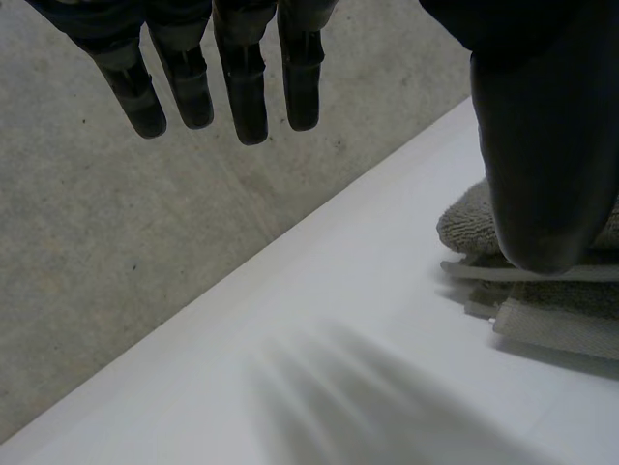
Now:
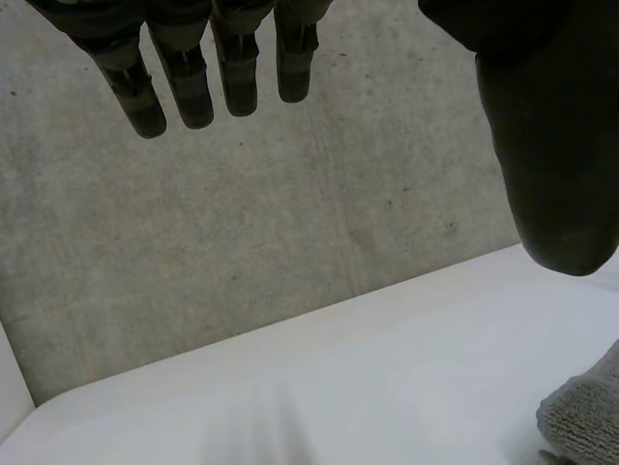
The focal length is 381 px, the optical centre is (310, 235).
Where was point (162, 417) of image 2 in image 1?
[90, 435]
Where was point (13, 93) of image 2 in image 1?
out of view
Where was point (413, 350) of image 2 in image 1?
[327, 267]
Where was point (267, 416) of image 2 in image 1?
[197, 385]
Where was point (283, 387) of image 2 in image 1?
[210, 352]
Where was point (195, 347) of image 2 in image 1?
[120, 353]
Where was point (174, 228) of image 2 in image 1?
[42, 237]
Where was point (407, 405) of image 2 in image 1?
[328, 317]
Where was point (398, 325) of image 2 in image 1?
[312, 251]
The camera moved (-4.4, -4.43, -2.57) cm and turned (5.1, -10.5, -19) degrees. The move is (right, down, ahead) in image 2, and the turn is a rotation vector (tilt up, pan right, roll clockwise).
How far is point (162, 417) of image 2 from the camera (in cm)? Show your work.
Same point in image 1: (90, 435)
Lens distortion: small
Without the rotation = (90, 435) rotated by (-5.1, 10.5, 19) degrees = (114, 389)
Shift in x = 114 - 162 = -48 px
Pixels from centre = 114 - 310 = -196 px
Depth = (focal length × move right - pixels from centre × move ahead) / shift = (381 × (-4.4) - (-196) × (-2.57)) / (-48) = (-1676.4 - 503.72) / (-48) = -2180.12 / (-48) = 45.4 cm
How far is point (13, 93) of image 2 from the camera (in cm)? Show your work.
Same point in image 1: out of view, so can't triangulate
Depth ≈ 56.6 cm
